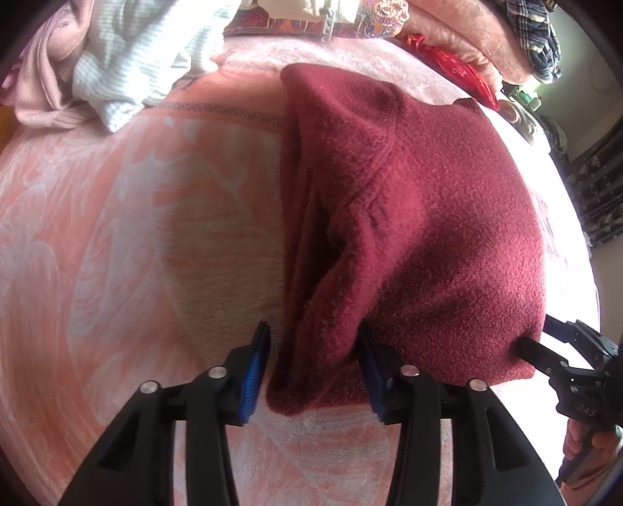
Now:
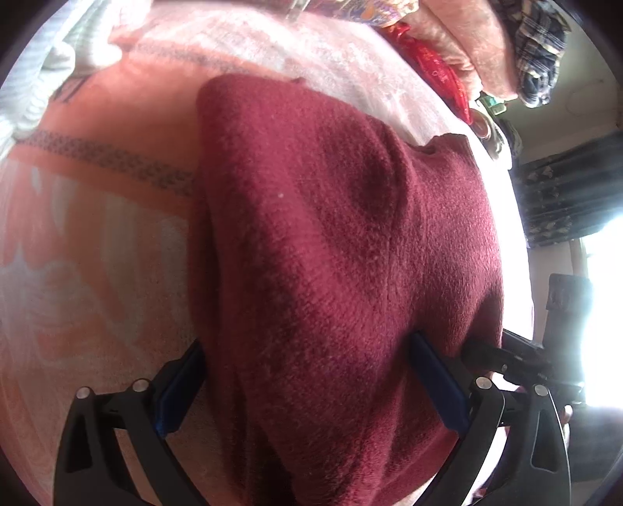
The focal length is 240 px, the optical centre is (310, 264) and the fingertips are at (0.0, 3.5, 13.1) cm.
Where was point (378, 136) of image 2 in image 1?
[384, 86]
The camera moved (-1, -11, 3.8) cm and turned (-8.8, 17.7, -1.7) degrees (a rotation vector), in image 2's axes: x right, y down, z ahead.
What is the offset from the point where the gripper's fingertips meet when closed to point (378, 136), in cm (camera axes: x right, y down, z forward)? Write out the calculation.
In image 1: (384, 86)
Lens distortion: too large to triangulate
Depth by eye ≈ 11.1 cm
Right of the camera ≈ 3.6 cm
Down from the camera ≈ -6.9 cm
Offset = (right, down, depth) − fingertips = (3.6, -6.9, 11.1) − (0.0, 3.5, 13.1) = (3.6, -10.4, -2.0) cm
Is that point where the fingertips would close? no
